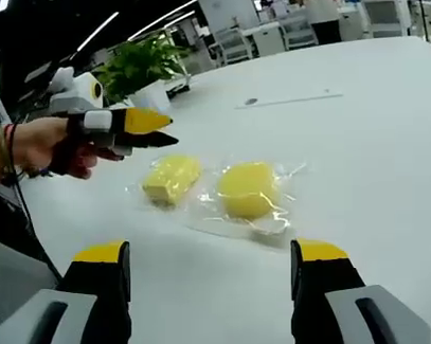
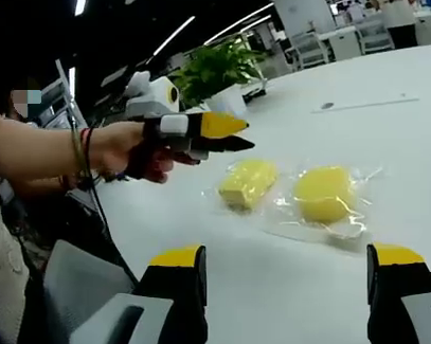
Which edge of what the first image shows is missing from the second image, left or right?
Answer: Right.
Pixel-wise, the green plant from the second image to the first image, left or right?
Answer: Left.
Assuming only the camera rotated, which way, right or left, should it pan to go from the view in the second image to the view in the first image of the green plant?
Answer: Right.
